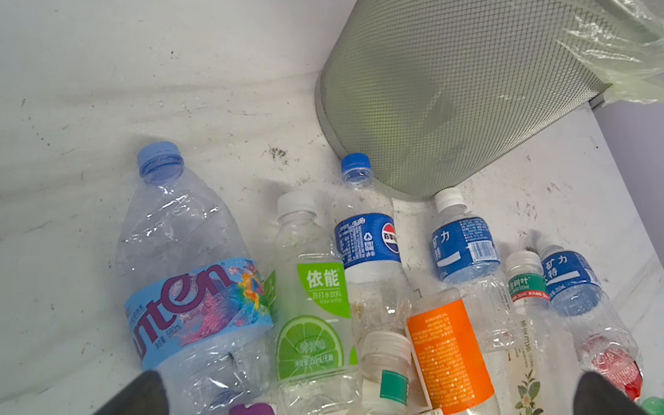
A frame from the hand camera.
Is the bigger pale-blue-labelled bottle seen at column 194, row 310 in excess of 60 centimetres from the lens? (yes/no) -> No.
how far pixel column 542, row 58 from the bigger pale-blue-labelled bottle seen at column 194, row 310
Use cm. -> 28.5
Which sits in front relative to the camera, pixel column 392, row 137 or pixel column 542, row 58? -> pixel column 542, row 58
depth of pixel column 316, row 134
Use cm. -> 45.3
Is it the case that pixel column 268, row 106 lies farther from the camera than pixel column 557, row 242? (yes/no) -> No.
